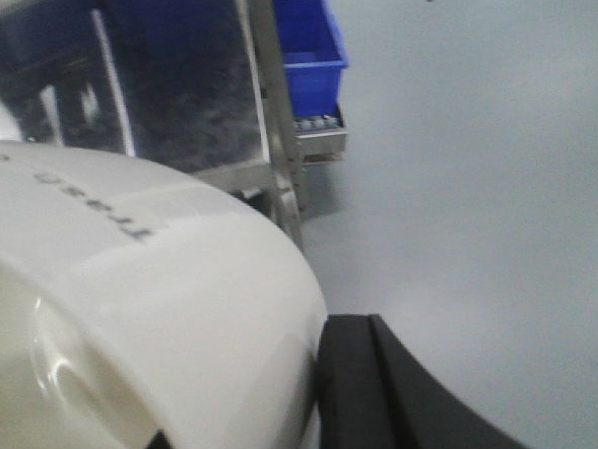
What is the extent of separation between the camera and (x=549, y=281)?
1.260m

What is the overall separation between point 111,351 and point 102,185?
0.129 feet

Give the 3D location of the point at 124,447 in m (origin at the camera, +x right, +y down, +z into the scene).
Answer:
(-0.056, 0.072, 0.164)

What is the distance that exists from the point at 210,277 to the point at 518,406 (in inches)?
47.16

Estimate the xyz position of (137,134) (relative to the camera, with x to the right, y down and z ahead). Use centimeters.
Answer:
(-16.6, -9.3, 51.7)

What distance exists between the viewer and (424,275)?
4.230ft

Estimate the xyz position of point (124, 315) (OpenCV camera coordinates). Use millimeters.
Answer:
(-26, 14, 76)

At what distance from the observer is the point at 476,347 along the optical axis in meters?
1.188

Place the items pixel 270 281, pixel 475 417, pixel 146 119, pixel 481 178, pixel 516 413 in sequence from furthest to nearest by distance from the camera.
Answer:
pixel 481 178 → pixel 516 413 → pixel 146 119 → pixel 270 281 → pixel 475 417

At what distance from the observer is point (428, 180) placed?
145.5 centimetres

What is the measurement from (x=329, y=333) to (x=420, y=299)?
1190mm

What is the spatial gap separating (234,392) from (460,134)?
156.8 cm

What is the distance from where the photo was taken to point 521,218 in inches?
53.32

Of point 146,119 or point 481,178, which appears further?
point 481,178

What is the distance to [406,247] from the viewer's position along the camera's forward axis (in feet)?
4.375

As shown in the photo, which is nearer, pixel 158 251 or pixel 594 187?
pixel 158 251

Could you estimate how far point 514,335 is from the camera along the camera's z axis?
119.2 centimetres

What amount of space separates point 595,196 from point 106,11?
131.4 centimetres

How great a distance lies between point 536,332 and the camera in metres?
1.195

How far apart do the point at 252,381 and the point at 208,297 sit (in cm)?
1.7

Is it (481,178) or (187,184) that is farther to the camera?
(481,178)

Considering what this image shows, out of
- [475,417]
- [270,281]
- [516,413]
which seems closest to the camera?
[475,417]

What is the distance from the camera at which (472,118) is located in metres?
1.570
